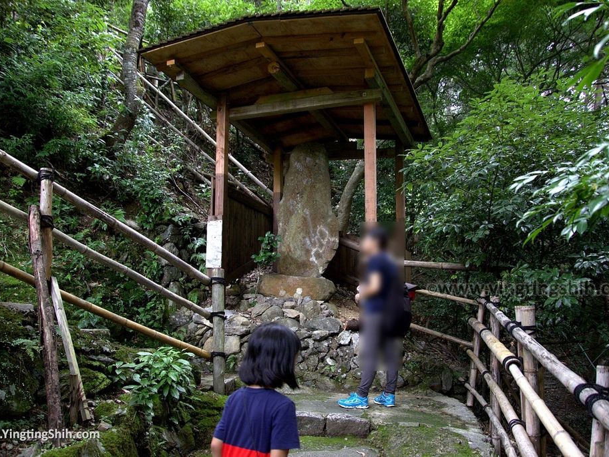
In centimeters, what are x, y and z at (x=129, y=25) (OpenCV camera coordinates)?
(-306, -356, 780)

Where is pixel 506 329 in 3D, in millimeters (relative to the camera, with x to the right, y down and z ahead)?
(1501, 752, 3357)

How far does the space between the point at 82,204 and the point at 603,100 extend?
34.4 feet

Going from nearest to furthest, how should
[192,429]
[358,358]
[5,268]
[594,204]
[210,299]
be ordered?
[594,204] < [5,268] < [192,429] < [358,358] < [210,299]

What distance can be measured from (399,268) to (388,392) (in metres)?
2.71

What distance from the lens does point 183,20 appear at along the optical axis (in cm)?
1056

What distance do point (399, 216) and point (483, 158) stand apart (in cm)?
275

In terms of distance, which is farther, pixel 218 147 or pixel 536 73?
pixel 218 147

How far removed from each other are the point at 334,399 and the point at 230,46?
13.4 feet

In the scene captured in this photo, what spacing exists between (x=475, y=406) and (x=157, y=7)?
33.6 feet

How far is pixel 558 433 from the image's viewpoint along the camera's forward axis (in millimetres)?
2072

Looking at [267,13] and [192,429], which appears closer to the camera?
[192,429]

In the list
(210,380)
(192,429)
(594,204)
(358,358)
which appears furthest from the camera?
(358,358)

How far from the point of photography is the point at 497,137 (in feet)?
14.7

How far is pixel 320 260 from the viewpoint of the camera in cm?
684

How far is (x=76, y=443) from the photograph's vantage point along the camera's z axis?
95.5 inches

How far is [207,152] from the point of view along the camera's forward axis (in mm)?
11040

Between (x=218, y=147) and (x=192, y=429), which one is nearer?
(x=192, y=429)

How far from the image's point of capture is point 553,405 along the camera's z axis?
6.60 m

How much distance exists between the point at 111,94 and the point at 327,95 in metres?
5.38

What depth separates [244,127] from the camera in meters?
6.94

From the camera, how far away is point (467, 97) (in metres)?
12.3

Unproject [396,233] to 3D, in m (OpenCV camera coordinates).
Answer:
(0.45, 0.02, 2.21)
